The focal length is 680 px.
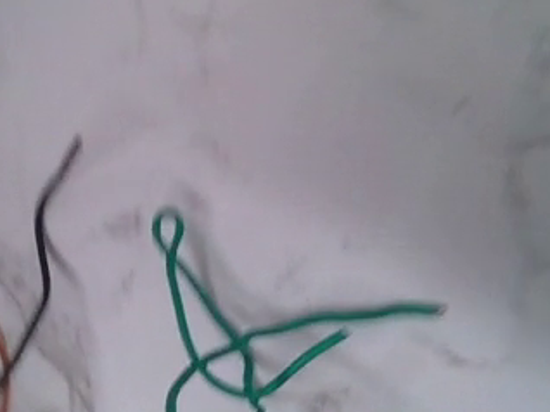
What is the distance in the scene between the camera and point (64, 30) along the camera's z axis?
239 mm

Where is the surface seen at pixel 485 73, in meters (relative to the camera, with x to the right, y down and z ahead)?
(0.059, -0.038, 0.206)

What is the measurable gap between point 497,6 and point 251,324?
0.117 meters

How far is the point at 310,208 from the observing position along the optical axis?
0.689 feet

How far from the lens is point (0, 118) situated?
0.786 feet

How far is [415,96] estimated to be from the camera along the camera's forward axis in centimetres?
20.9

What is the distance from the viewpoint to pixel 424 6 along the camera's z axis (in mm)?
213

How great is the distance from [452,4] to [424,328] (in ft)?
0.311

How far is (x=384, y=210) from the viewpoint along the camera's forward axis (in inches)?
8.08

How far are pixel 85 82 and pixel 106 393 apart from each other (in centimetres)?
10.7

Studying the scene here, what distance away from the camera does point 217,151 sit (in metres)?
0.219

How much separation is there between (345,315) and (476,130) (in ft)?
0.211

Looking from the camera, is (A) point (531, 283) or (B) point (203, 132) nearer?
(A) point (531, 283)

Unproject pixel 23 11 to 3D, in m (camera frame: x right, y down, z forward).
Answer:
(-0.094, -0.073, 0.245)

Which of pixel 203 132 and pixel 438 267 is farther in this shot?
pixel 203 132

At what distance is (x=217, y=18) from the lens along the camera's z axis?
22.7cm

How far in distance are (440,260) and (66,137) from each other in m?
0.129

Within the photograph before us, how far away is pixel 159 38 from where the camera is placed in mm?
230

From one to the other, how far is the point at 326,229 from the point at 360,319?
0.028 metres

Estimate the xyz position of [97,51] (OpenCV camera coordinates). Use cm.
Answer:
(-6.2, -5.5, 23.5)
